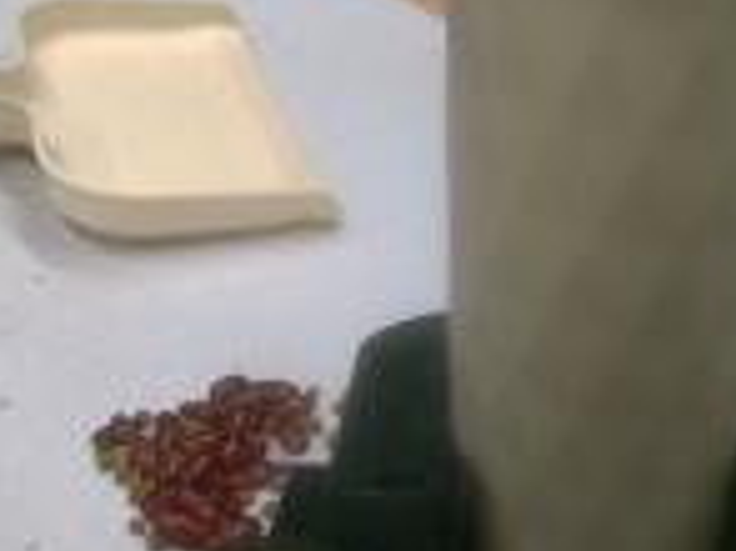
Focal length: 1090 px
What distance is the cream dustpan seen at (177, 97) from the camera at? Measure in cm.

roughly 48.6 cm

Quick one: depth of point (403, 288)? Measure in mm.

roughly 388 mm

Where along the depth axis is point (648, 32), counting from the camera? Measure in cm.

roughly 6.2 cm

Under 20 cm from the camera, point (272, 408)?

no

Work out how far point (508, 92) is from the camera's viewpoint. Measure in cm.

roughly 6.8 cm

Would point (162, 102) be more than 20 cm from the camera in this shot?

yes

